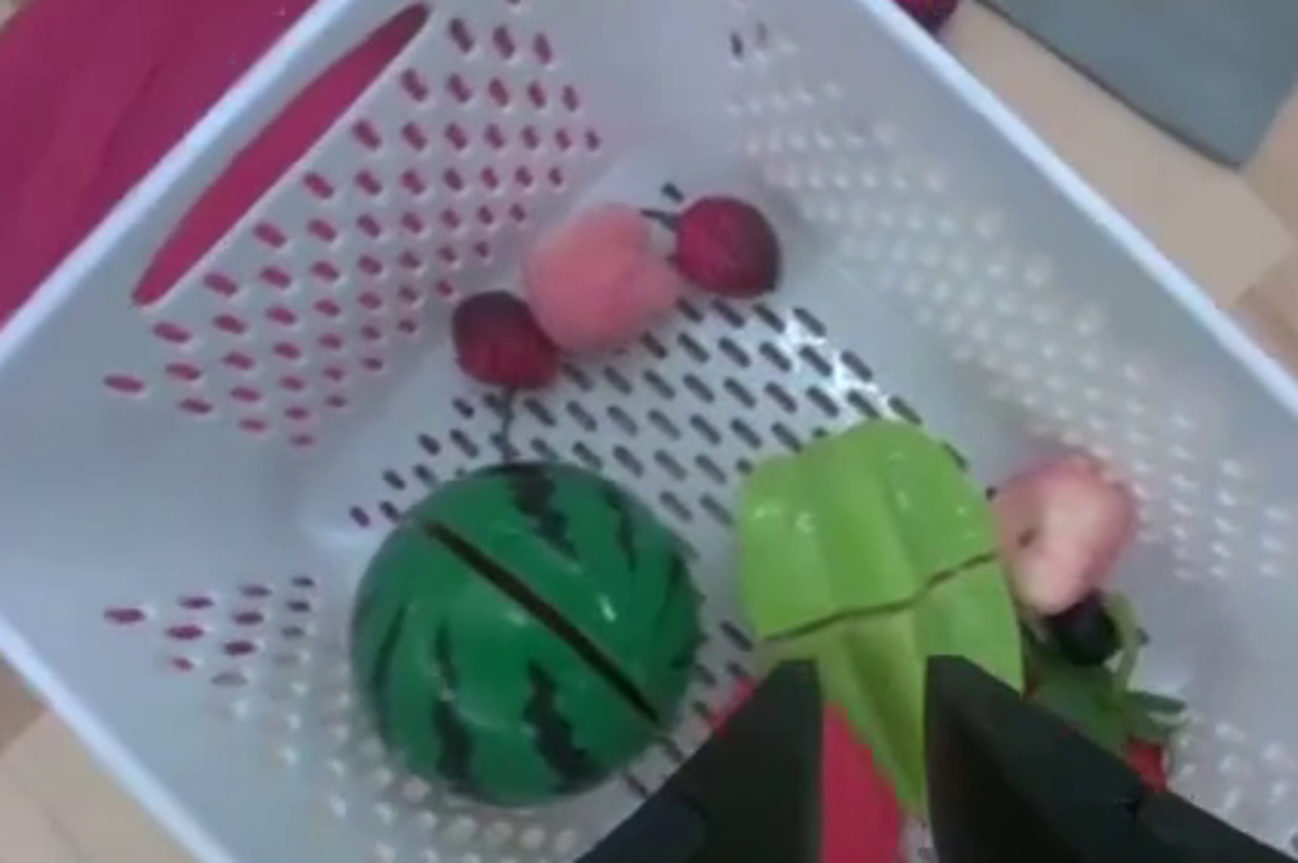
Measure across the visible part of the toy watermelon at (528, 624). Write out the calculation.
True size ≈ 6.3 cm
Edges: (528, 463), (528, 806)
Size in the image = 806 − 463 = 343 px
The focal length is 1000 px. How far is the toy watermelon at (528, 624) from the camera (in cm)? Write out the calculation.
Depth = focal length × true size ÷ size in the image = 1000 × 6.3 ÷ 343 = 18.4 cm
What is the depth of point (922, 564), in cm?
17.3
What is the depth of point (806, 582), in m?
0.173
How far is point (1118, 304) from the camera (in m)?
0.152
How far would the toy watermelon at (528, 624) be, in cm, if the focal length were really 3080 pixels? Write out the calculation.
Depth = focal length × true size ÷ size in the image = 3080 × 6.3 ÷ 343 = 56.6 cm
